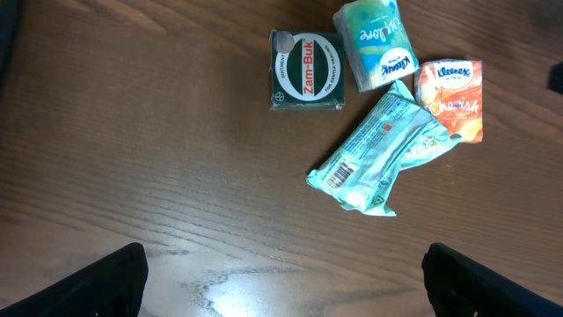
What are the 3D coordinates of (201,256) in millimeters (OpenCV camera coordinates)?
(-74, 87, 255)

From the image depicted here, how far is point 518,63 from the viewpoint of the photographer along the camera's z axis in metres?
0.294

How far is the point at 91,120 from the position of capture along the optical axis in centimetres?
23.9

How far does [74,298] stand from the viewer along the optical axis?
6.6 cm

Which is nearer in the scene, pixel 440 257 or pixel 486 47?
pixel 440 257

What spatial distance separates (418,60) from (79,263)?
0.360 m

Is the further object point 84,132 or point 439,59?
point 439,59

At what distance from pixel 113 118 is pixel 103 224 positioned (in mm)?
91

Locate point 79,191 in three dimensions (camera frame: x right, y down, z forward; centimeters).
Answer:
(-17.3, 2.7, 23.9)

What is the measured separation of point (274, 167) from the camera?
262 millimetres

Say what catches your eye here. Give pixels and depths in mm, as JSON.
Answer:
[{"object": "crumpled teal wrapper", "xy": [382, 144], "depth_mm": 243}, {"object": "barcode", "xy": [339, 176], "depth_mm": 245}, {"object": "Zam-Buk box", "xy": [306, 72], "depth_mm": 239}]

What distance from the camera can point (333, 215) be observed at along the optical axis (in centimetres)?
27.1

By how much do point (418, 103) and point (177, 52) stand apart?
0.724 ft

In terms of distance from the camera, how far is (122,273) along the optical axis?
0.084 meters

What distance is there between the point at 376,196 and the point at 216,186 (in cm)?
13.7

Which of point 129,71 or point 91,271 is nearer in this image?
point 91,271

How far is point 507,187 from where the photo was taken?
29.6 cm

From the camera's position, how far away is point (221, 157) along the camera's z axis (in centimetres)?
25.5
